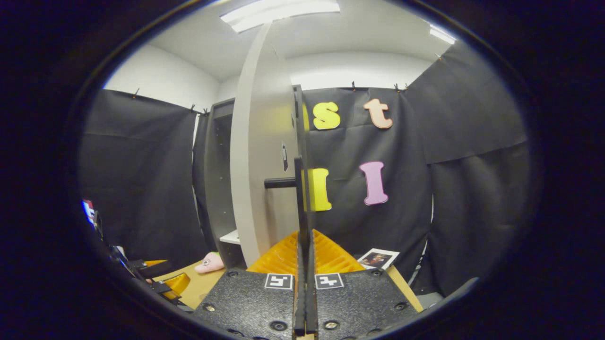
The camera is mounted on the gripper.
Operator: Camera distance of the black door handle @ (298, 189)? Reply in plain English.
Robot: It's 0.121 meters away.
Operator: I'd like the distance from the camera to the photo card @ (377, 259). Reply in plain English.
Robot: 0.514 meters.
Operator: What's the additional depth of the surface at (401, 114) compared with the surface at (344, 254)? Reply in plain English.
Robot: 0.660 meters farther.
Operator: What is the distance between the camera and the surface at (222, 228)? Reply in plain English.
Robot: 0.476 meters, roughly.
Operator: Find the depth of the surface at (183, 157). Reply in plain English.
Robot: I'd estimate 0.829 meters.
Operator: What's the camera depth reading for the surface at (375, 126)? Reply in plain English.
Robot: 0.801 meters, roughly.
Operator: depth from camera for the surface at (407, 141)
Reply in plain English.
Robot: About 0.741 meters from the camera.
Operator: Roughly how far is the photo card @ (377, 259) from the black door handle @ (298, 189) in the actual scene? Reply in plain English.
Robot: Roughly 0.663 meters in a straight line.
